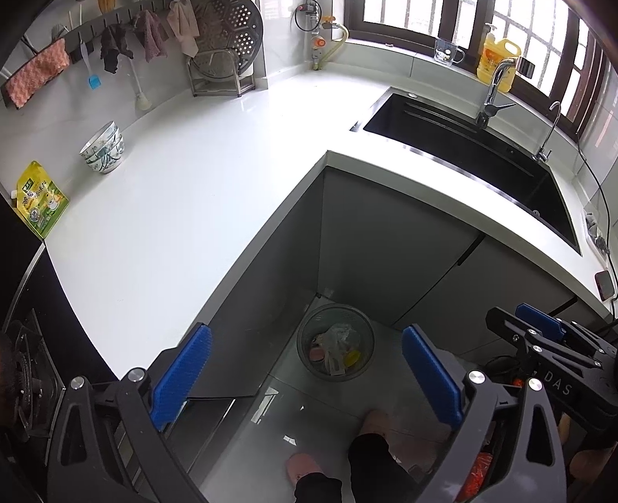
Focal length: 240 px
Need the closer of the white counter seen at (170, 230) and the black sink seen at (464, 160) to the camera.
The white counter

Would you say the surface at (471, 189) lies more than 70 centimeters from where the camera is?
No

